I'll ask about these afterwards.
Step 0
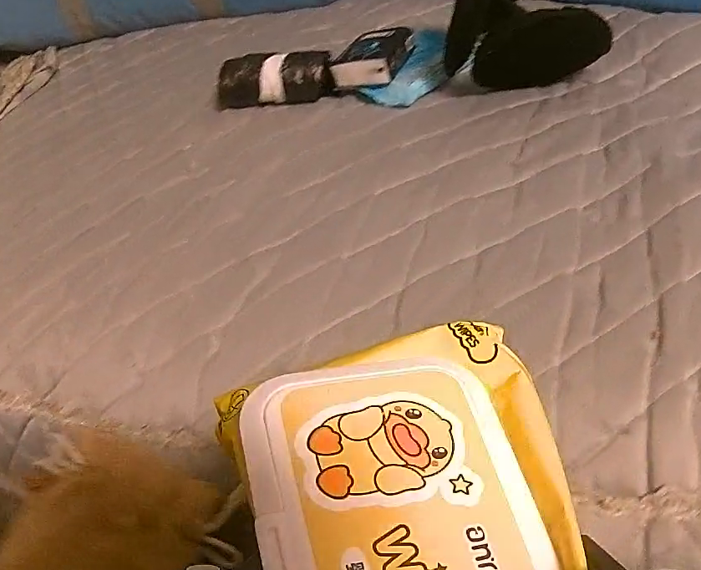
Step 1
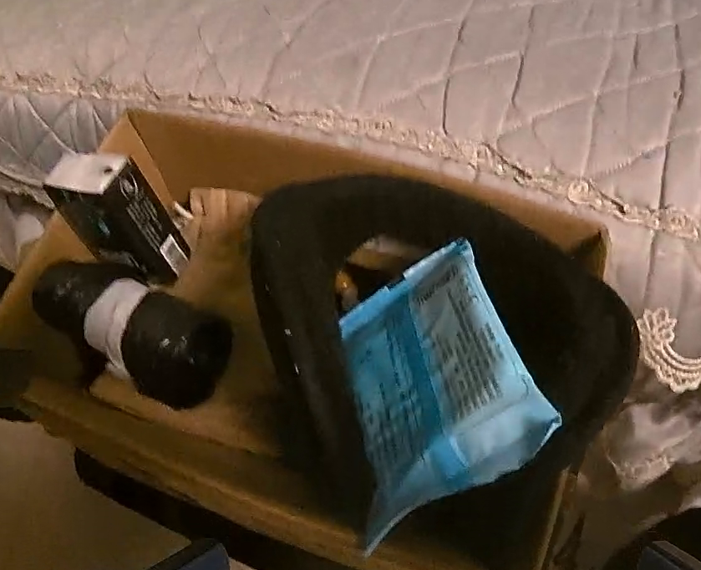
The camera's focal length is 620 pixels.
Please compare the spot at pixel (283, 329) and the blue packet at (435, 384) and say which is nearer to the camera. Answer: Closer: the spot at pixel (283, 329)
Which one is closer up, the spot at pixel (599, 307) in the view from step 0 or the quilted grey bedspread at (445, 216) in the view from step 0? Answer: The spot at pixel (599, 307) in the view from step 0 is the nearer one.
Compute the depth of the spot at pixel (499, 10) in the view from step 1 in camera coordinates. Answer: The spot at pixel (499, 10) in the view from step 1 sits about 36.8 centimetres away.
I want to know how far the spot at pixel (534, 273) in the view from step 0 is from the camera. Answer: Estimated at 32.8 centimetres.
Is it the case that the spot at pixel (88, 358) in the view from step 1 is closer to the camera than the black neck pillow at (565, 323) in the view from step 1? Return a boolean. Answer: false
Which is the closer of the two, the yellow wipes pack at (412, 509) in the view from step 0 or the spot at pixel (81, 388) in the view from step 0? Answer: The yellow wipes pack at (412, 509) in the view from step 0 is closest.
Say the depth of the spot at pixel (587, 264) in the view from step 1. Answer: Close to 25.9 centimetres.
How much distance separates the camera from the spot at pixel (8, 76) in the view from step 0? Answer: The spot at pixel (8, 76) in the view from step 0 sits about 77.6 centimetres away.
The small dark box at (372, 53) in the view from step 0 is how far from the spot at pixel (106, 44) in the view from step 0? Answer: They're about 49.2 centimetres apart.
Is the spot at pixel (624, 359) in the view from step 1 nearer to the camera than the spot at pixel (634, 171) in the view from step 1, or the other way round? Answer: the spot at pixel (624, 359) in the view from step 1
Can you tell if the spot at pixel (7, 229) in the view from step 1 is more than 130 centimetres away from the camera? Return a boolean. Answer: false
